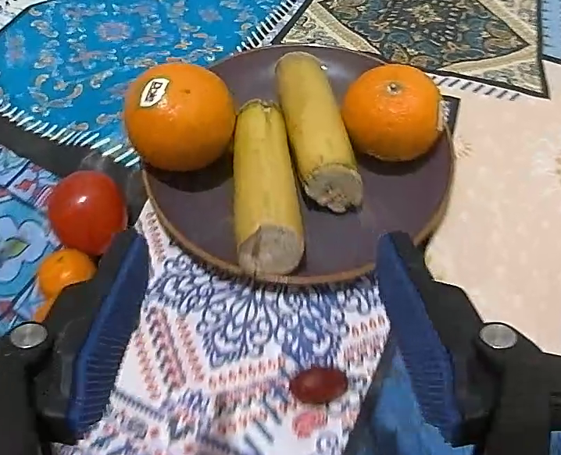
closer: the spot at (408, 293) or the spot at (490, 43) = The spot at (408, 293)
the spot at (90, 92) behind the spot at (227, 436) (depth) = 0.13m
the spot at (391, 186) depth from viewpoint = 0.29m
distance camera to the spot at (398, 379) = 0.23m
camera range to the spot at (125, 252) = 0.11m
distance from the spot at (408, 293) to the spot at (90, 92) = 0.32m
